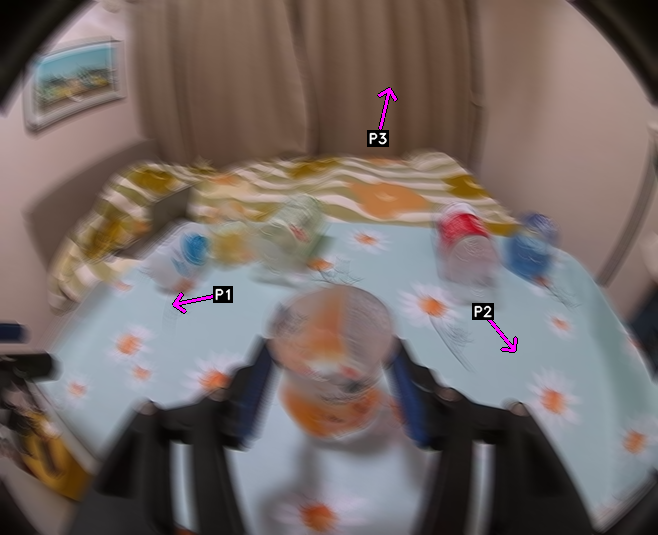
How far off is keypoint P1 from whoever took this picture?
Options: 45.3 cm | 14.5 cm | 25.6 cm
25.6 cm
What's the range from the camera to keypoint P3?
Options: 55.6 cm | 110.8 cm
110.8 cm
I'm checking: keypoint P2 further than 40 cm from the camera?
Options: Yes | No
No
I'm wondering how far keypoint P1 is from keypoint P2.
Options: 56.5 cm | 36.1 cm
36.1 cm
